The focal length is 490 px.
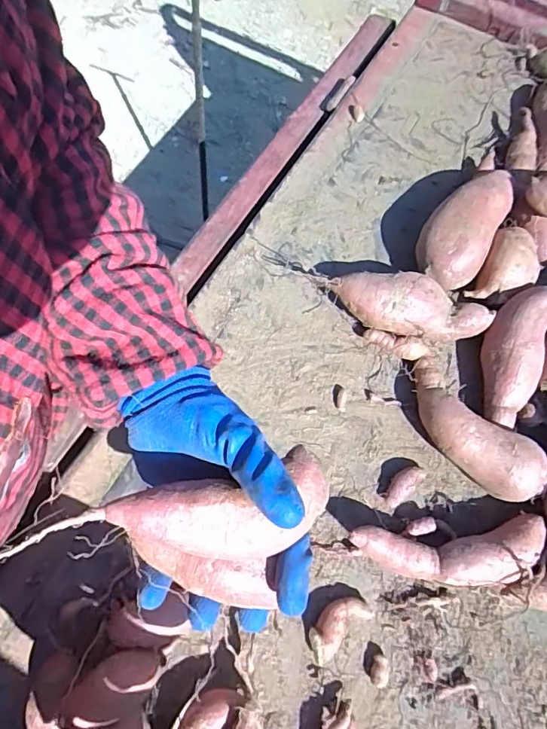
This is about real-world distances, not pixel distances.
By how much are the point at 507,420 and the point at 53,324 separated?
15.36 inches

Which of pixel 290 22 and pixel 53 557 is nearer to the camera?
pixel 53 557

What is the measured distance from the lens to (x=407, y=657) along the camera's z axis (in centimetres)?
40.5

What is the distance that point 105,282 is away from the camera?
285 millimetres

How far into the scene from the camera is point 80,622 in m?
0.399

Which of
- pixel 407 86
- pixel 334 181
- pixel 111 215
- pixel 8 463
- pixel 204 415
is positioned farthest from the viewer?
pixel 407 86

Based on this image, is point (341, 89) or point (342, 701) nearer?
point (342, 701)

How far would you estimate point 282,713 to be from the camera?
0.391 m

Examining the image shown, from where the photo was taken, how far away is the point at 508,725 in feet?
1.275

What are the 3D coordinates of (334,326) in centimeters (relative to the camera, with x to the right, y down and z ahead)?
(6.4, -4.0, 51.3)

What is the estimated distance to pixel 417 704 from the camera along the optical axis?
0.394m

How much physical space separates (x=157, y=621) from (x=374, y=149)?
55.0 centimetres

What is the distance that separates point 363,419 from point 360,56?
1.737 feet

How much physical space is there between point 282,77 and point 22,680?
172.4 cm

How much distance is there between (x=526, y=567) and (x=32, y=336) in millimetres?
399

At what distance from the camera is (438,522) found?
43.6 centimetres

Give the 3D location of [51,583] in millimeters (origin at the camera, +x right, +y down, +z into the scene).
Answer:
(-191, 189, 421)

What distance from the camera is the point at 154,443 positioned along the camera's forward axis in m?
0.300

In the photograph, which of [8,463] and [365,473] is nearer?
[8,463]

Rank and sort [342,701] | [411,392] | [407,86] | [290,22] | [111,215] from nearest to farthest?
1. [111,215]
2. [342,701]
3. [411,392]
4. [407,86]
5. [290,22]

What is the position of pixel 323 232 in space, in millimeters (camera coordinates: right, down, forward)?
(56, -149, 551)

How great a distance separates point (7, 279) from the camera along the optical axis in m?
0.189

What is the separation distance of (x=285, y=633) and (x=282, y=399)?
8.07 inches
